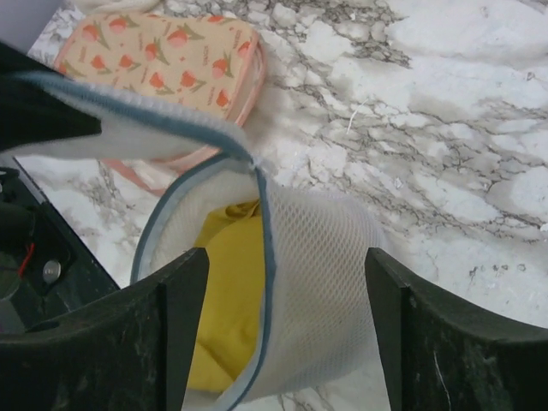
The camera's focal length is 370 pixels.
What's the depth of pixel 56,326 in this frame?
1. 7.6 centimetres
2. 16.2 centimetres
1. 7.6 centimetres
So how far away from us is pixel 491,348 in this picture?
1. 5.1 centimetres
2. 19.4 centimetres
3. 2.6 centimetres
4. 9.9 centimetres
1. 5.1 centimetres
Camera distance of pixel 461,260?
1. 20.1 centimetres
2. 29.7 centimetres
2. 29.7 centimetres
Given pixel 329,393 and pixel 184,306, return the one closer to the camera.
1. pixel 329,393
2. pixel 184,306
2. pixel 184,306
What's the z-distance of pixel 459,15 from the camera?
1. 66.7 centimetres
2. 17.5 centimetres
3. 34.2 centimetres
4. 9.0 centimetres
3. 34.2 centimetres
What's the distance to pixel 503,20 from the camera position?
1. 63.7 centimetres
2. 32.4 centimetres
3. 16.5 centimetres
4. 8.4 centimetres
2. 32.4 centimetres
